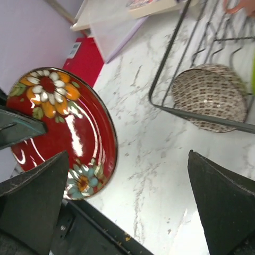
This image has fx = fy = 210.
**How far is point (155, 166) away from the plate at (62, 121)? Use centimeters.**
Somewhere around 23.3 cm.

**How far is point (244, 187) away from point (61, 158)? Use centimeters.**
Somewhere around 10.4 cm.

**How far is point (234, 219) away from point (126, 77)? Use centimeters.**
Somewhere around 51.6 cm.

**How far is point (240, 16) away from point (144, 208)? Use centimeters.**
Somewhere around 42.7 cm.

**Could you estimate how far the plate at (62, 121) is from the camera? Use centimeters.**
It's about 23.9 cm away.

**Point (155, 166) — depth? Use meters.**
Approximately 0.413 m.

